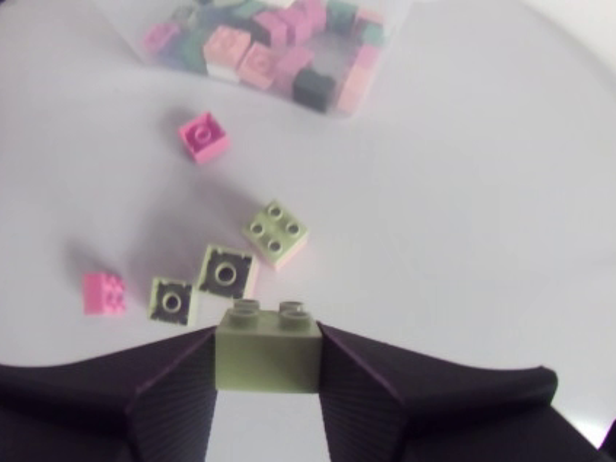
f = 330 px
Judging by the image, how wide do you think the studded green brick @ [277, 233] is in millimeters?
~35 mm
